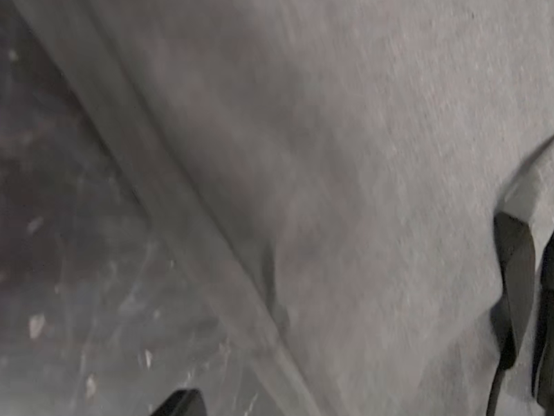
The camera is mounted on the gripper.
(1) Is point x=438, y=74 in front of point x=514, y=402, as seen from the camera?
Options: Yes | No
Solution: Yes
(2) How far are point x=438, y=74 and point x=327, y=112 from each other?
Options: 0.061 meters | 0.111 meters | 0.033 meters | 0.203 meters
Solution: 0.061 meters
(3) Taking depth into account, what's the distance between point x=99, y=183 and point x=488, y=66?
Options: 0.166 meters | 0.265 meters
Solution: 0.166 meters
